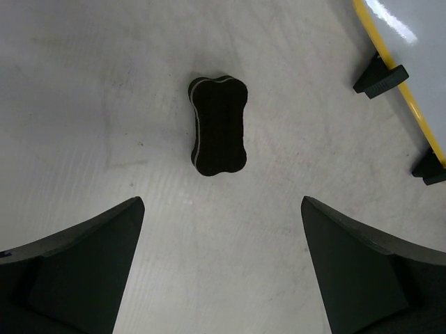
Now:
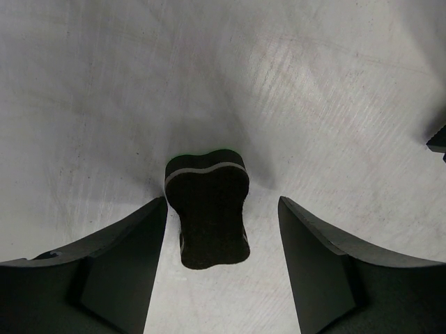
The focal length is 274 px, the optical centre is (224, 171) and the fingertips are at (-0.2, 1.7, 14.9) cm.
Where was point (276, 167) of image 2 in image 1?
[261, 97]
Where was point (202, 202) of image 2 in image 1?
[217, 106]
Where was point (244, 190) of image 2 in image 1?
[245, 98]
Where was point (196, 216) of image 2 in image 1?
[213, 119]
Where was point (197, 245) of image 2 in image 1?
[209, 148]
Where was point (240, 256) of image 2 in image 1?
[239, 164]
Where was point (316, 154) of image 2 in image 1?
[286, 89]
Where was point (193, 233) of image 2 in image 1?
[208, 136]
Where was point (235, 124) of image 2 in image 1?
[235, 59]
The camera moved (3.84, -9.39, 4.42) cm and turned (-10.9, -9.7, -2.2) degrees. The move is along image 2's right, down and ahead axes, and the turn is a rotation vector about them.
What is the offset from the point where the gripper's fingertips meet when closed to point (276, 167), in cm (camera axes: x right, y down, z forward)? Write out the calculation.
Same point in image 1: (261, 97)
Lens distortion: small
Without the rotation = (261, 97) rotated by (10.9, 9.7, 2.2) degrees = (319, 35)
Disparity in y = 35 - 167 = -132 px
Pixels from centre = 35 - 171 = -136 px
Depth = (focal length * move down - pixels from centre * move ahead) / disparity = (274 * (-9.39) - (-136) * 4.42) / (-132) = (-2572.86 - (-601.12)) / (-132) = -1971.74 / (-132) = 14.9 cm
Right of the camera = (x - centre x) * depth / focal length = (276 - 224) * 14.9 / 274 = 2.8 cm
Down from the camera = (y - centre y) * depth / focal length = (167 - 171) * 14.9 / 274 = -0.2 cm
From the fingertips = (right, down, depth) - fingertips = (2.8, -0.2, 14.9) - (-0.2, 1.7, 14.9) = (3.0, -1.9, 0.0) cm
Between the fingers? maybe
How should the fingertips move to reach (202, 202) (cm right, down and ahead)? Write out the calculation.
Same point in image 1: (217, 106)
Lens distortion: small
Without the rotation = (217, 106) rotated by (10.9, 9.7, 2.2) degrees = (269, 47)
Disparity in y = 47 - 202 = -155 px
Pixels from centre = 47 - 171 = -124 px
Depth = (focal length * move down - pixels from centre * move ahead) / disparity = (274 * (-9.39) - (-124) * 4.42) / (-155) = (-2572.86 - (-548.08)) / (-155) = -2024.78 / (-155) = 13.1 cm
Right of the camera = (x - centre x) * depth / focal length = (202 - 224) * 13.1 / 274 = -1.1 cm
Down from the camera = (y - centre y) * depth / focal length = (202 - 171) * 13.1 / 274 = 1.5 cm
From the fingertips = (right, down, depth) - fingertips = (-1.1, 1.5, 13.1) - (-0.2, 1.7, 14.9) = (-0.9, -0.2, -1.8) cm
Between the fingers? maybe
